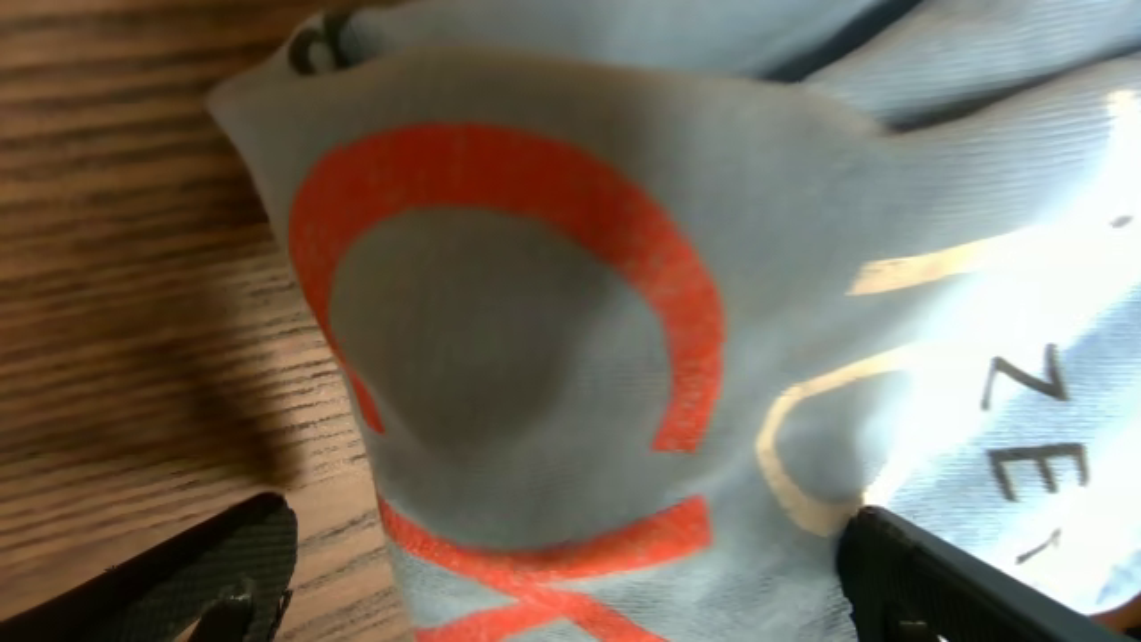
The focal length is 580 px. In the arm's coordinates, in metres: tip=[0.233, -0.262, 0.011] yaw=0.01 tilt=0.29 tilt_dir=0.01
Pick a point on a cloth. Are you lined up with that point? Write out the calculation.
Cloth: at (537, 321)
Where the gripper would land: (566, 527)
Error right in the picture ≈ -0.008 m
Error up in the picture ≈ 0.045 m
Picture right, in the arm's axes = (cos(yaw), sin(yaw)) = (cos(0.01), sin(0.01)) = (1.000, 0.010)
Picture up, in the arm's axes = (-sin(yaw), cos(yaw)) = (-0.010, 1.000)
Move = error right × picture right + error up × picture up = -0.008 × (1.000, 0.010) + 0.045 × (-0.010, 1.000) = (-0.008, 0.045) m
New position = tip + move = (0.233, -0.262) + (-0.008, 0.045) = (0.225, -0.217) m
Length of the move = √((-0.008)² + 0.045²) = 0.046 m
Lined up (within 0.02 m)? 0.046 ≥ 0.02, so no
